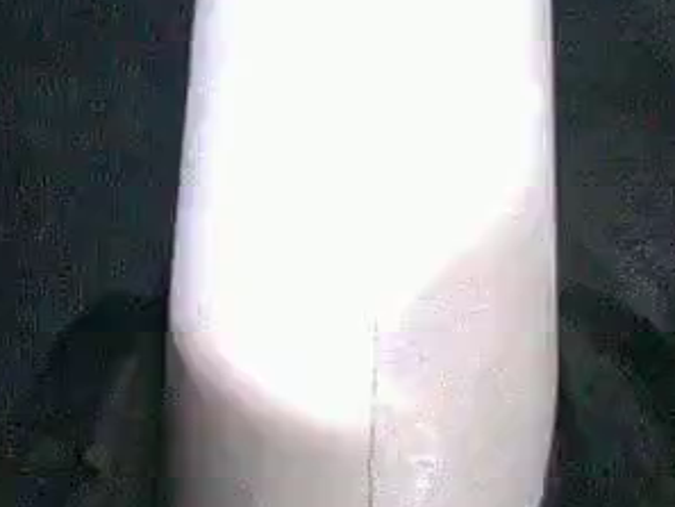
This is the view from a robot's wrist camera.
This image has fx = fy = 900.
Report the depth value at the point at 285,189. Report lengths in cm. The depth is 8.2 cm.
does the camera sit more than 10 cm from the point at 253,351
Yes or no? no
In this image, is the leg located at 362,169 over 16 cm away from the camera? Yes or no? no
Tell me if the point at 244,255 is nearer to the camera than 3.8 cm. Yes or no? no
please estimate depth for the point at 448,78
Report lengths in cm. Close to 8.5 cm.
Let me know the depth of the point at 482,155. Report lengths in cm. 8.5 cm, roughly.
